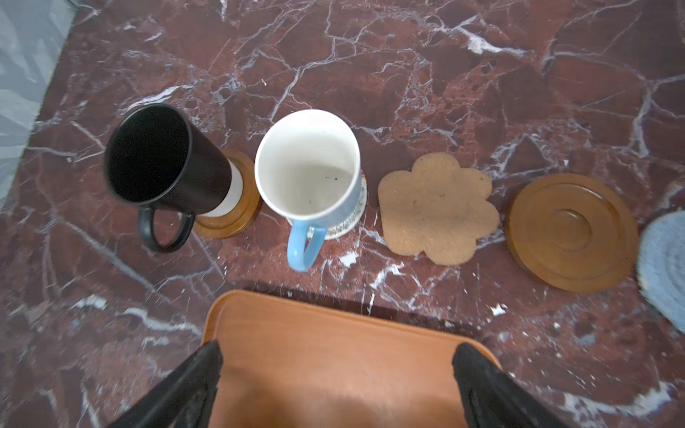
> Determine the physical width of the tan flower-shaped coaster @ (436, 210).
I'd put it at 11.3 cm.
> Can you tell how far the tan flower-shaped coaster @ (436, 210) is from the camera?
Approximately 26.3 cm.
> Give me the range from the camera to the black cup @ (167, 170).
Depth: 27.2 cm.
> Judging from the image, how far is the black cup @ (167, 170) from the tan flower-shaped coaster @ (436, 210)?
It comes to 30.1 cm.
